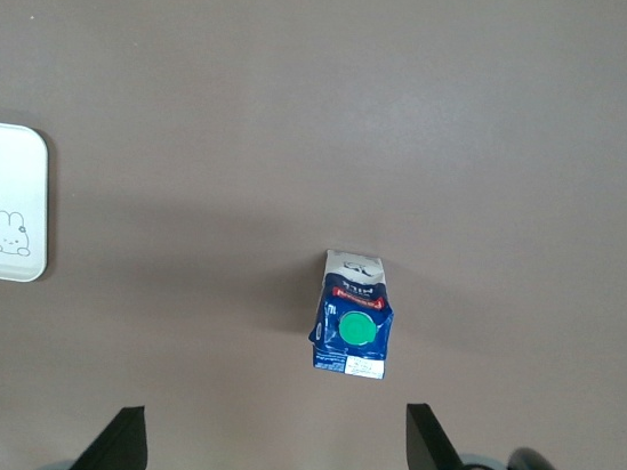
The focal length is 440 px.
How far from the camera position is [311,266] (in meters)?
0.626

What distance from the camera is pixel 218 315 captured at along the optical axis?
2.109 ft

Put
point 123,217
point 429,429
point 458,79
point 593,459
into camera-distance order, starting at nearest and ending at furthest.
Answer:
point 429,429, point 458,79, point 123,217, point 593,459

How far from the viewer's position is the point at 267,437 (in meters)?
0.676

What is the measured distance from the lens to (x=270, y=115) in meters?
0.591

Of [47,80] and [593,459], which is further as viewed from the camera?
[593,459]

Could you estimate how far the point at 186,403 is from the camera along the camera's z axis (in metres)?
0.670

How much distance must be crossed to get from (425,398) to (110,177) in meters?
0.559

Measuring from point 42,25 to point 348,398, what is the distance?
2.197ft

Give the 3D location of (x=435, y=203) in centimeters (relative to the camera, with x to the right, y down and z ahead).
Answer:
(16.6, -4.2, 60.5)

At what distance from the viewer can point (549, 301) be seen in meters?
0.624

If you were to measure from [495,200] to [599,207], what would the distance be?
5.50 inches

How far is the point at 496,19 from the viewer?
22.13 inches

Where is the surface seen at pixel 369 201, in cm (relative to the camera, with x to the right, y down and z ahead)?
(7.6, -4.6, 60.7)

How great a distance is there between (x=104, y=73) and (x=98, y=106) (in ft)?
0.144

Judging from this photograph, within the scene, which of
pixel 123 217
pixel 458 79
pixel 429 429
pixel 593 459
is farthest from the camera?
pixel 593 459

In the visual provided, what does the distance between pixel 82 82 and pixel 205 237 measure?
0.862ft

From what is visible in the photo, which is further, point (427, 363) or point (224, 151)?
point (427, 363)

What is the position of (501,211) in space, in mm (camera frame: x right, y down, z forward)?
(256, -31, 604)

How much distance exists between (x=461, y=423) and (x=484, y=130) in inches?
16.95

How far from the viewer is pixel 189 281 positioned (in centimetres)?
63.5

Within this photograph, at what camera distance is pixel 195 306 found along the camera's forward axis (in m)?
0.641
